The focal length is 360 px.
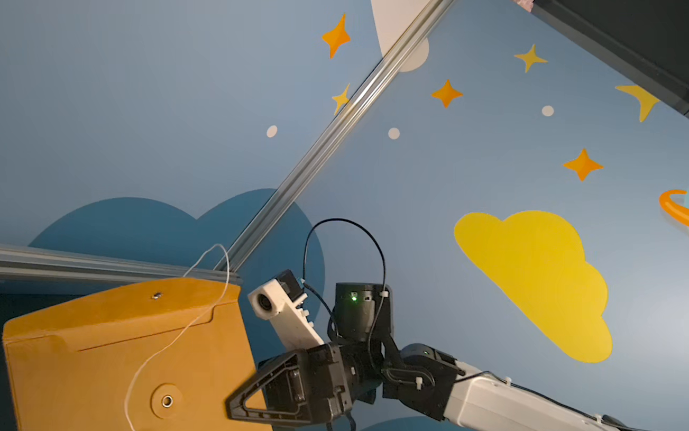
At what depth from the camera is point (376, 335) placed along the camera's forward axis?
0.388 meters

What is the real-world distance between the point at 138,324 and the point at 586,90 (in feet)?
2.719

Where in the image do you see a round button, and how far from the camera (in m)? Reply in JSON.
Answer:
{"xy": [166, 400], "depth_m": 0.259}

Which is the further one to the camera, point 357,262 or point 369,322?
point 357,262

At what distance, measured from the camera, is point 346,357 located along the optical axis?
36.9cm

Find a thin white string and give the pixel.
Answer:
(170, 344)

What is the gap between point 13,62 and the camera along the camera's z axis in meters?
0.355

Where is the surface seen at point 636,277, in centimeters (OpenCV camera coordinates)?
(52.5, 10.7, 63.7)

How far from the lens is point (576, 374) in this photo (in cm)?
62.8

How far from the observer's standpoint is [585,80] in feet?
2.380

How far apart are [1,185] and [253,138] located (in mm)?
354

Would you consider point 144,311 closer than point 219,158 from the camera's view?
Yes

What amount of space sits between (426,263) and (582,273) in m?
0.283

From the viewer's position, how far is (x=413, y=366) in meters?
0.380

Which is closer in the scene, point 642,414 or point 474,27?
point 642,414

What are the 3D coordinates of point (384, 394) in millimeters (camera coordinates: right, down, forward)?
(44, 187, 376)

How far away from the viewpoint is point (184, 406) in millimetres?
263

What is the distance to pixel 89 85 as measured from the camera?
41.7cm

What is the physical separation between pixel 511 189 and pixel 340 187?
0.354m
